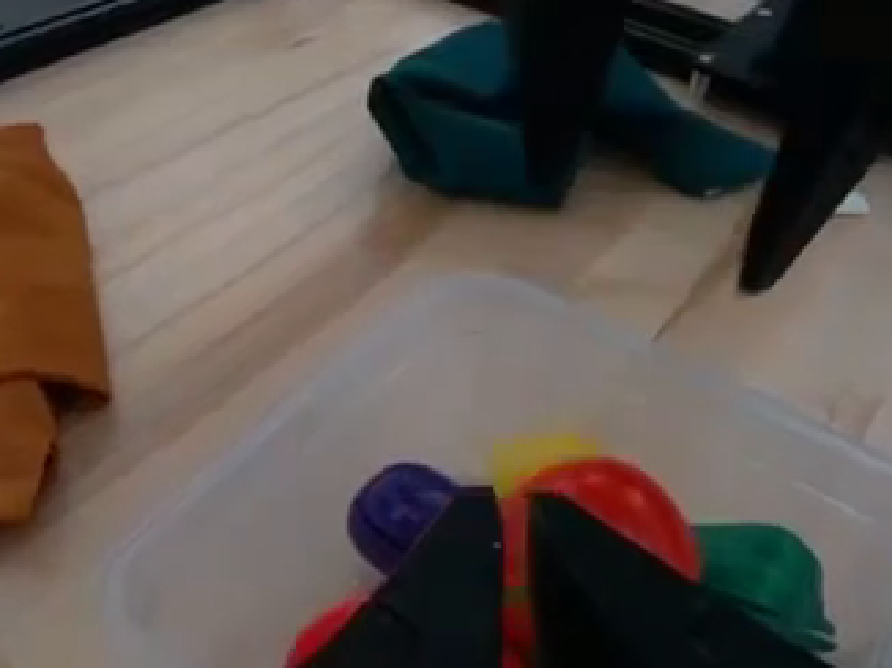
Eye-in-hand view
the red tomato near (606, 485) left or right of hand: right
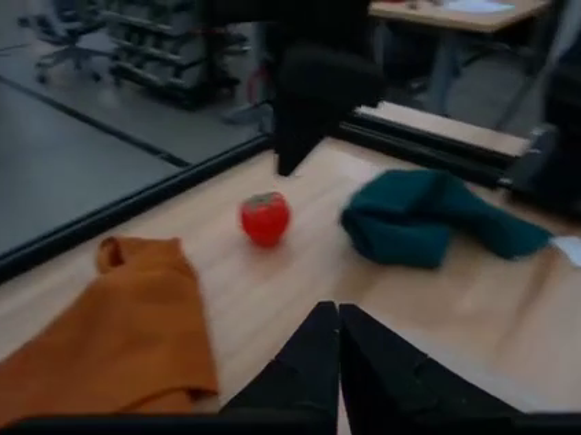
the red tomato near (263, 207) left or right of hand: left
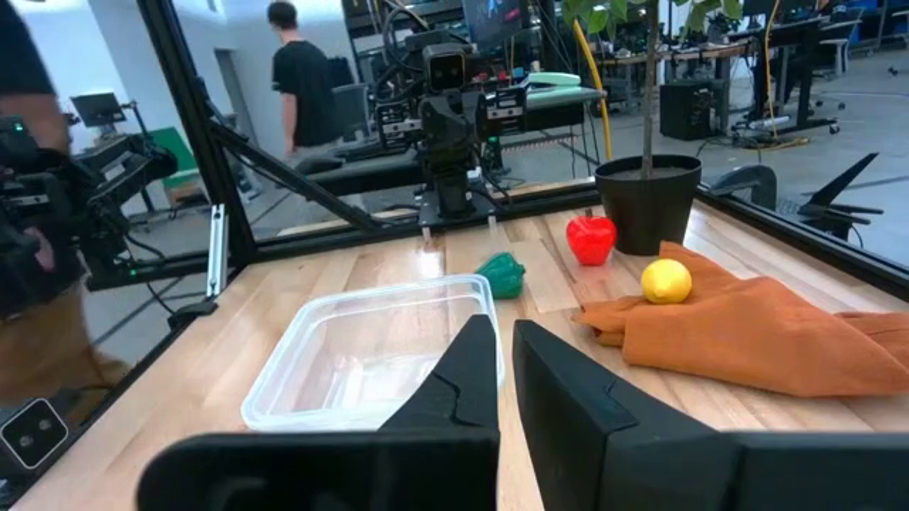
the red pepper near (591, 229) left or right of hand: right
